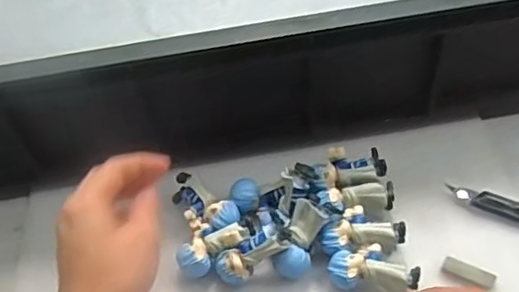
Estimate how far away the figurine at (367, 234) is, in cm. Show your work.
Opposite edges: (319, 234), (406, 228)
Physical size ≈ 6.6 cm
Apparent size = sqrt((406 - 319)^2 + (234 - 228)^2) = 87 px
Focal length ≈ 550 px
Depth = focal length * physical size / apparent size = 550 * 6.6 / 87 = 41.7 cm
